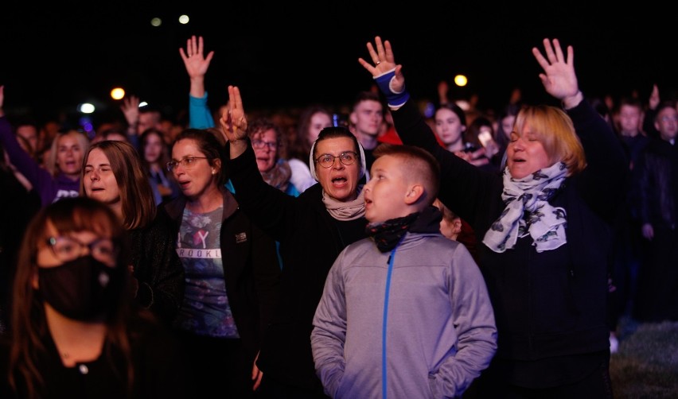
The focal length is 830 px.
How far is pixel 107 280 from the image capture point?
2.76 meters

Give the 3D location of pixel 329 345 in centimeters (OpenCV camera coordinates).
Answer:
(-4, 67, 381)

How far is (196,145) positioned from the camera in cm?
538

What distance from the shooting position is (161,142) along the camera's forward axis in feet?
29.0

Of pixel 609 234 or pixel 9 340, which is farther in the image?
pixel 609 234

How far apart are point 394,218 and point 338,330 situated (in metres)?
0.58

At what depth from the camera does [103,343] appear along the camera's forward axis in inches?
109

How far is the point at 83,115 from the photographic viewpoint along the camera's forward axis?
846 inches

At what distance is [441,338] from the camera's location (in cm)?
358

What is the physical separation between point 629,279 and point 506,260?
706 centimetres

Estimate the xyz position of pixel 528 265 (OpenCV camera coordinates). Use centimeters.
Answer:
(94, 33, 410)

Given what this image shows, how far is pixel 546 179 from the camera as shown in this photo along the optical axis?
13.7 feet

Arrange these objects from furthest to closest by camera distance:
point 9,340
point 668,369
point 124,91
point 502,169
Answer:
point 124,91, point 668,369, point 502,169, point 9,340

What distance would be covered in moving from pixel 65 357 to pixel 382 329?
1.39 m

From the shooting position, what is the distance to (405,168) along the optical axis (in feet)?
12.6

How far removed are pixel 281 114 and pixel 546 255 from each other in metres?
12.2

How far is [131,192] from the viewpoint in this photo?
4559 millimetres

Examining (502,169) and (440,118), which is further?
(440,118)

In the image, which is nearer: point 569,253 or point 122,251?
point 122,251

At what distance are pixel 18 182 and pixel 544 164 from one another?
5.63 m

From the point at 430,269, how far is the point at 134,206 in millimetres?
1817

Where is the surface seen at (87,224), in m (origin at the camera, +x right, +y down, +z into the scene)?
(-0.84, 0.08, 2.76)

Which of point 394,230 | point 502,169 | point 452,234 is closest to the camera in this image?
point 394,230
